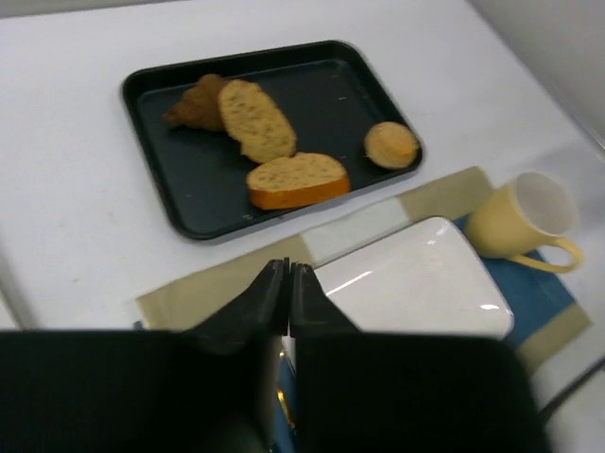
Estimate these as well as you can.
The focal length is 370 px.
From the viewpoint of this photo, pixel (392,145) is 463 mm away.
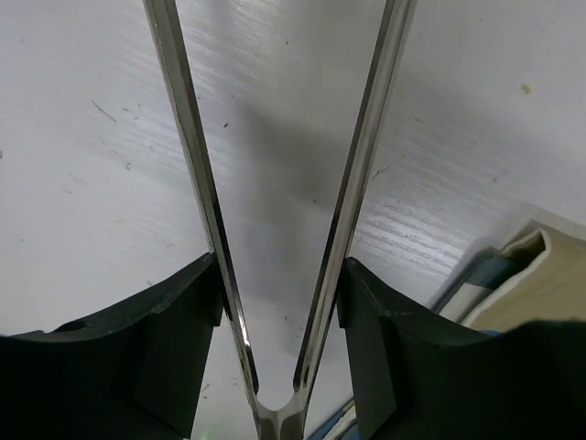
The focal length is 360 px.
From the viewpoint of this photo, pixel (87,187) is 165 mm away.
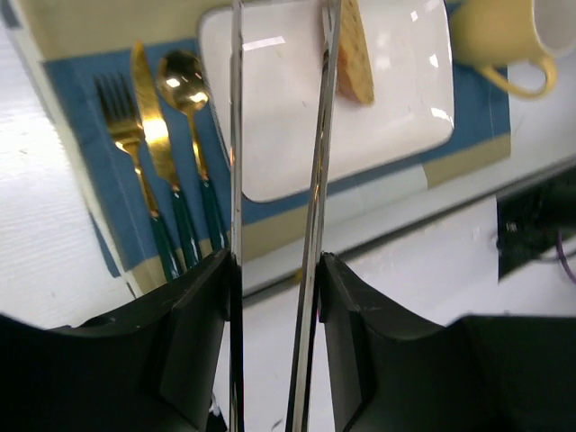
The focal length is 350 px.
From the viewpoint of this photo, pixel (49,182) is 259 mm away.
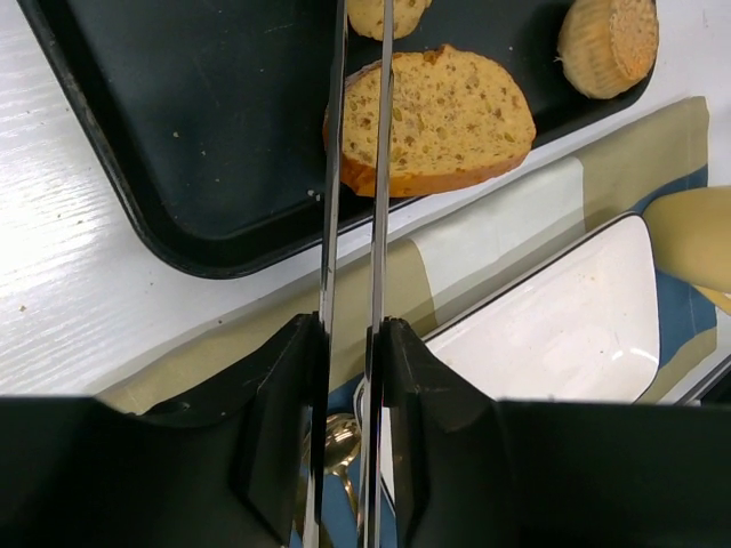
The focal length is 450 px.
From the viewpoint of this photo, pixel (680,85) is 352 mm away.
